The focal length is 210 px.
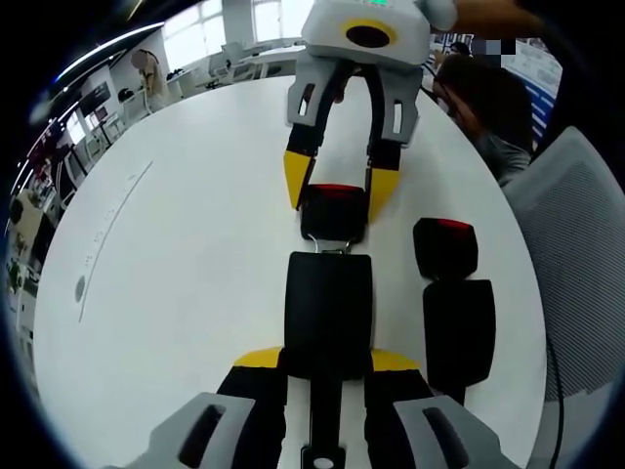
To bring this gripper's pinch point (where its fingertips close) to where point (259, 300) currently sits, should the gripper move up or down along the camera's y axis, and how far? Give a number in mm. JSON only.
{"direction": "up", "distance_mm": 21}

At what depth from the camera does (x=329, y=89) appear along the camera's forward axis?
12.4 centimetres

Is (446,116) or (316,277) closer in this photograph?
(316,277)

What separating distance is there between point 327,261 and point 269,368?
2.75 inches

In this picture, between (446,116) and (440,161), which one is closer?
(440,161)

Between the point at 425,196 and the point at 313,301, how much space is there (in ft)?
0.527

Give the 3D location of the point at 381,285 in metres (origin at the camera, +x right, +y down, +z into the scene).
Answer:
(0.045, 0.028, 0.148)

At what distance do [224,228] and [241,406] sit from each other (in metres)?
0.155

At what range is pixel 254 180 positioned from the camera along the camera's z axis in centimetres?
20.3

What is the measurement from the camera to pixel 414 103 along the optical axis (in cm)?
11.9

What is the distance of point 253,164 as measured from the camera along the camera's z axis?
0.710ft

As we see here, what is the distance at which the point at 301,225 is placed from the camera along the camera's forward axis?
16.0 centimetres

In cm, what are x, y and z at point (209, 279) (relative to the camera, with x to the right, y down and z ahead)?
(-9.1, 2.6, 15.0)

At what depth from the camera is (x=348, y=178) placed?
20.2cm

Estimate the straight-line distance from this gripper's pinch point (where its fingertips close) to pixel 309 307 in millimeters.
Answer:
28

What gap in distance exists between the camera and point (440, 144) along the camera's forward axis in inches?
9.83

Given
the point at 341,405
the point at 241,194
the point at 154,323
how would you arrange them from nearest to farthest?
the point at 341,405
the point at 154,323
the point at 241,194

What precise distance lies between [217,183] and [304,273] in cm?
16.1

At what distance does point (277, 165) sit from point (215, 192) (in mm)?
75

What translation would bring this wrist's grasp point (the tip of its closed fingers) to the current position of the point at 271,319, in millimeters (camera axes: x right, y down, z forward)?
(-38, -9, 21)

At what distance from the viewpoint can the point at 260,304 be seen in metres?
0.141

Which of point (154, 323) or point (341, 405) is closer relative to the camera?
point (341, 405)

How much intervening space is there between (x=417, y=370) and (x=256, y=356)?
0.258 ft

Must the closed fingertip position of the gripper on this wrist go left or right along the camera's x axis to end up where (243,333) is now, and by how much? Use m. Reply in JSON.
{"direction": "left", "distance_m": 0.059}

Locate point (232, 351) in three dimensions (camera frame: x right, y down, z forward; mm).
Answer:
(-63, 73, 124)

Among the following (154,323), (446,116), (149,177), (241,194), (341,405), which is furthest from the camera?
(446,116)

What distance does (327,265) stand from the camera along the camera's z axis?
0.403 feet
